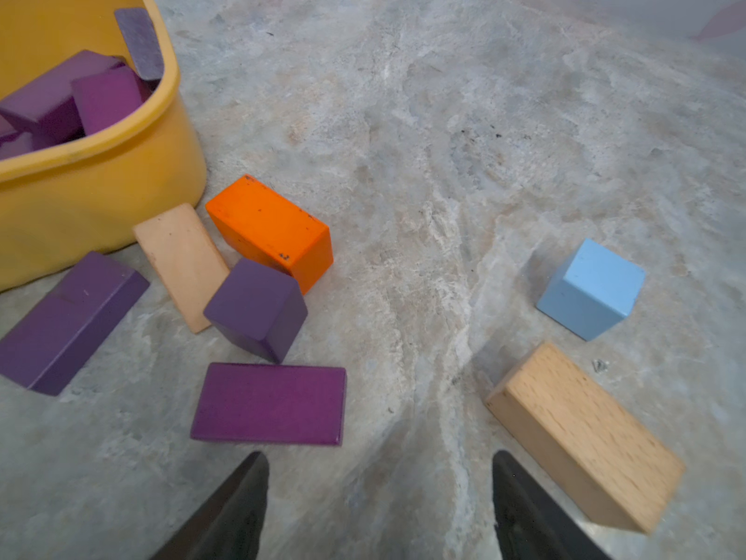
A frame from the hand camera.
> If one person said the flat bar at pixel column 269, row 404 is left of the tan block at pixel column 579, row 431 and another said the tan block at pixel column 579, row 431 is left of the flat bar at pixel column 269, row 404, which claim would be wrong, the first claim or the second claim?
the second claim
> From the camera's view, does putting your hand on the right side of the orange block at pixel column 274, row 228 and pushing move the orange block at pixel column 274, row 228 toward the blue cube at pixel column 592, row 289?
no
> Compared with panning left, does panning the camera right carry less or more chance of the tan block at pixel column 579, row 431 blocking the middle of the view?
more
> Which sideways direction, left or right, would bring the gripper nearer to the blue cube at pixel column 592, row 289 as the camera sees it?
right
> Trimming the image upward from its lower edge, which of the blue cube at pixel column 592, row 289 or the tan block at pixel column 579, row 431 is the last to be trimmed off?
the blue cube
